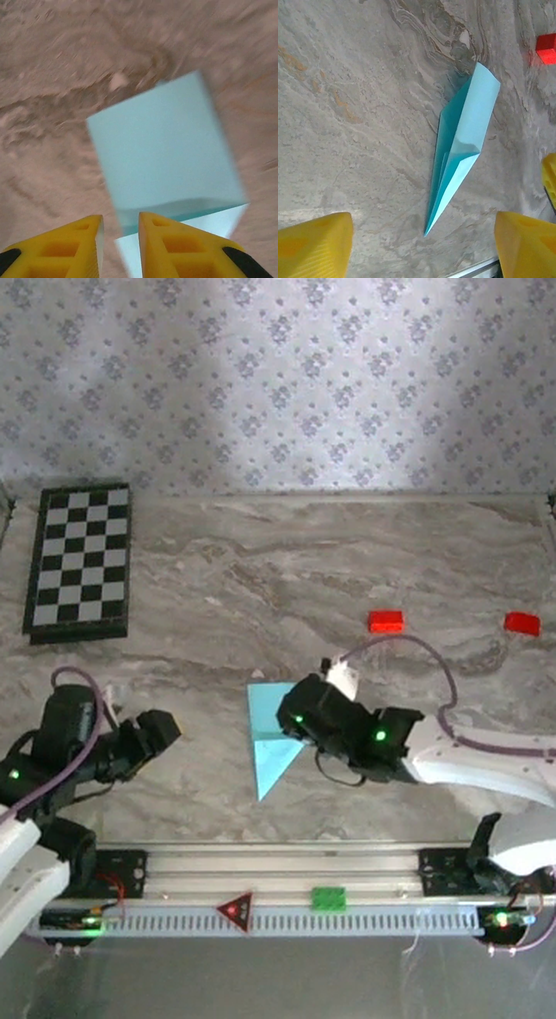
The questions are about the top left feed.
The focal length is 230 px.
Question: The blurred paper located at (164, 156): left or right of the hand? Answer in a sentence.
Answer: For alignment with the blurred paper located at (164, 156), the direction of travel is right.

Question: How far in front of the end effector tip, along its axis, is the blurred paper located at (164, 156), in centimeters? Answer in a sentence.
Answer: To be level with the blurred paper located at (164, 156), the gripper must still advance 8.2 centimeters.

